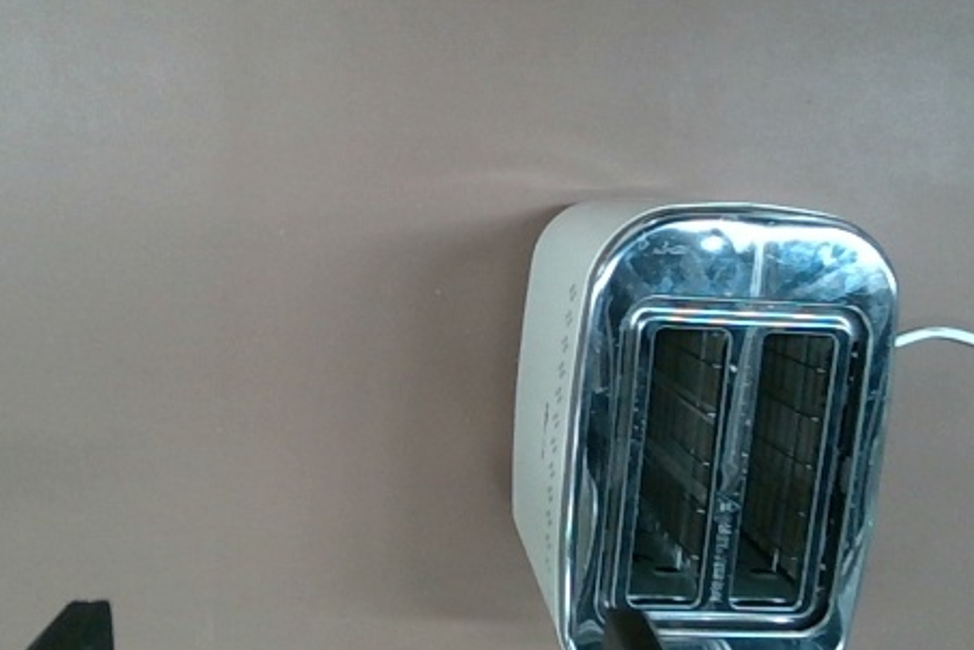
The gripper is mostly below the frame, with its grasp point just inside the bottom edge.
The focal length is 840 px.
With the gripper as reference, the toaster near <719, 448> sits to the right.
